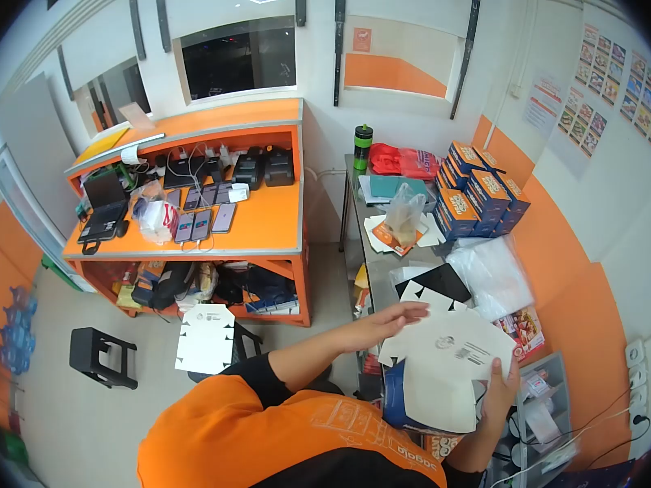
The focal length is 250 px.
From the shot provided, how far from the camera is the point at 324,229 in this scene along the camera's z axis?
6.058 feet

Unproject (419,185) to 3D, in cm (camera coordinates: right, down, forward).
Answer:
(43.5, -27.1, 108.0)

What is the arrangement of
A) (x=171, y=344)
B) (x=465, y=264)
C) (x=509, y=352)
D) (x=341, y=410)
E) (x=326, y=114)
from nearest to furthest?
(x=341, y=410) → (x=509, y=352) → (x=465, y=264) → (x=326, y=114) → (x=171, y=344)

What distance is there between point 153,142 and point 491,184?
143.7 centimetres

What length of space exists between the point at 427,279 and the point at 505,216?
1874 millimetres

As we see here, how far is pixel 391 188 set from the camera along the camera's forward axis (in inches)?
42.16

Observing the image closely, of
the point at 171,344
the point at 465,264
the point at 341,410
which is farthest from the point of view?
the point at 171,344

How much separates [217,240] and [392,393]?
0.820m

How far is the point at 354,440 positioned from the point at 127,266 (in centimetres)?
181.0

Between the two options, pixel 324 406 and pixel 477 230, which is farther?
pixel 477 230

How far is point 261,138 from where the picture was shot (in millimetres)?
1197

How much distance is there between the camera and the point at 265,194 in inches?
42.78

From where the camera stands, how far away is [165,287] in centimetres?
121.1

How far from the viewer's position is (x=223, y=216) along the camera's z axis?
0.979 meters

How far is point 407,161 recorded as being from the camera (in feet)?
3.763

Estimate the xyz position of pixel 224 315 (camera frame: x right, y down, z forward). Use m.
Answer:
(-0.476, 0.337, 1.072)

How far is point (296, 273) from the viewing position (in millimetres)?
1021

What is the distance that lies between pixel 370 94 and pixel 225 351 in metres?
1.388

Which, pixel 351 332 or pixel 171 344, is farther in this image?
pixel 171 344

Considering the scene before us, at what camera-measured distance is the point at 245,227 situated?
948 millimetres

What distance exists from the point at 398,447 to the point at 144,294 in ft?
5.210

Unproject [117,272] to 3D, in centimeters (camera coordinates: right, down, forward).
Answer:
(-142.7, 19.1, 126.6)

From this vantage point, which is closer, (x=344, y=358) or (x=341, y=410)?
(x=341, y=410)
